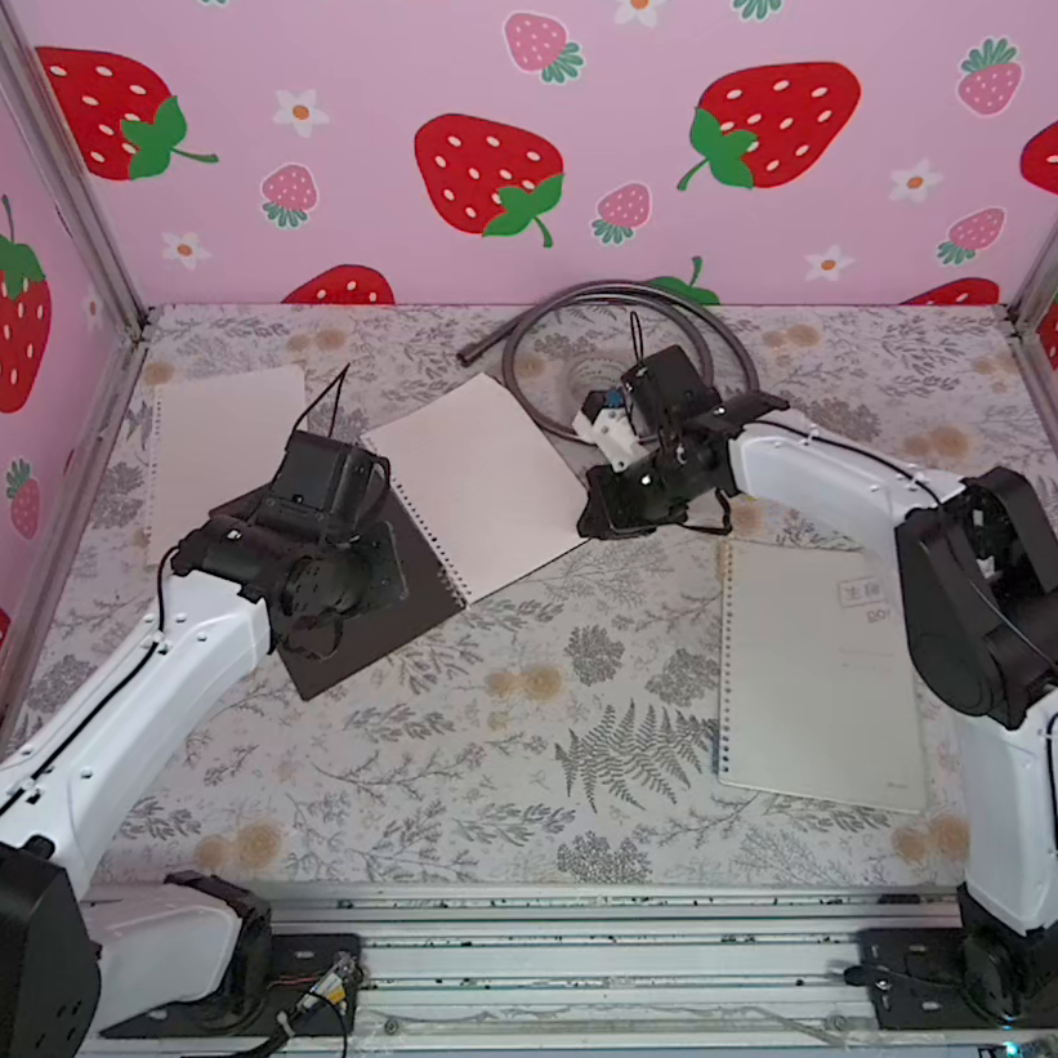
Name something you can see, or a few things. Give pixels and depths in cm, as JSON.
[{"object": "white spiral notebook", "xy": [791, 690], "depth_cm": 100.8}]
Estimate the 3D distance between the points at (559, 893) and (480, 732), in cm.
15.4
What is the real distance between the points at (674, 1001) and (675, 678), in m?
0.271
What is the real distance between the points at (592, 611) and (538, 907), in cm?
27.6
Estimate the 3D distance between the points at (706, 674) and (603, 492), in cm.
21.7
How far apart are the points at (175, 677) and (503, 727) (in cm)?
44.9
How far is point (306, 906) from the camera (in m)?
0.817
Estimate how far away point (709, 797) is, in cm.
85.2
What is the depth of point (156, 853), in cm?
82.4
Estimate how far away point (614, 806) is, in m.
0.848
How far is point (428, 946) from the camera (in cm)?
78.4
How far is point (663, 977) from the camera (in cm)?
76.9
